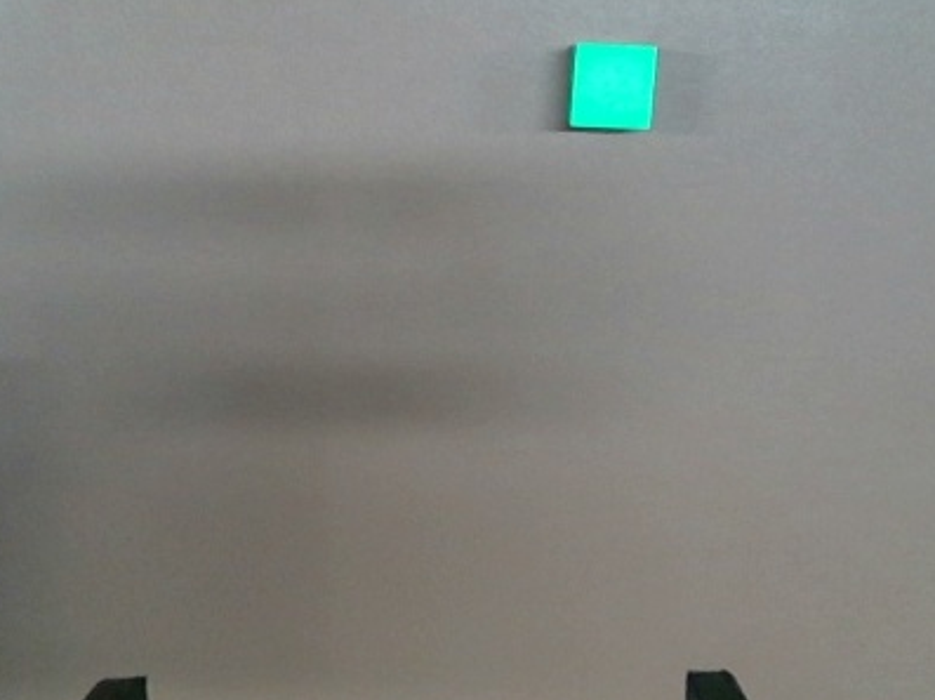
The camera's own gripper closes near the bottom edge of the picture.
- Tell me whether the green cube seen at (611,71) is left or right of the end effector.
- right
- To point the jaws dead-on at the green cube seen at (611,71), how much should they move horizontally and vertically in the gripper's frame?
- right by 3 inches, up by 6 inches
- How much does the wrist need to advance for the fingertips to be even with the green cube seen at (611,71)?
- roughly 10 inches
